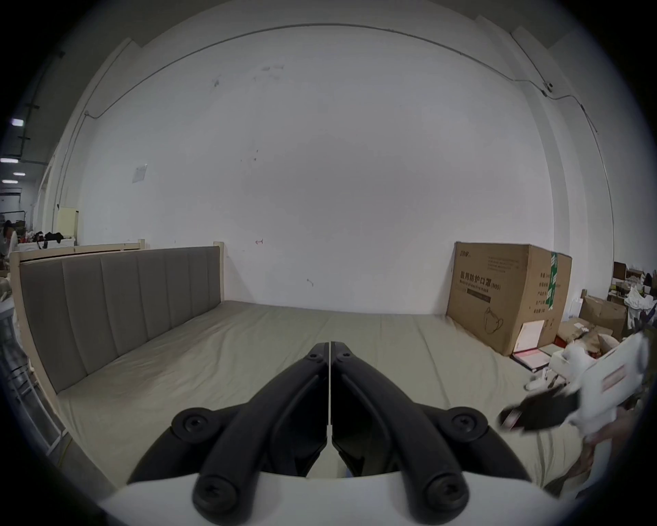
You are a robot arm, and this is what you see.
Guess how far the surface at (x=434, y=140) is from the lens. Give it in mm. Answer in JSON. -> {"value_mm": 1036}
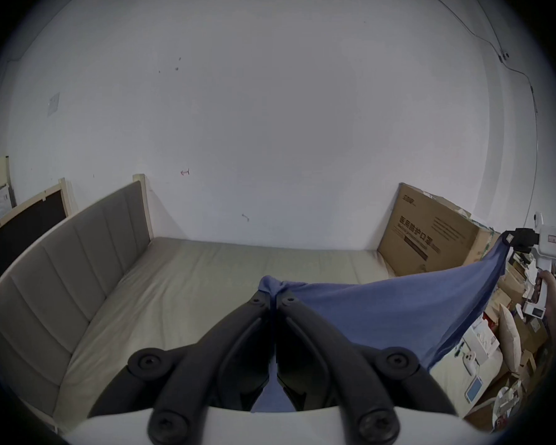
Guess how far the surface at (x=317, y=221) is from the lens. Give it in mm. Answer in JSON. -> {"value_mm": 995}
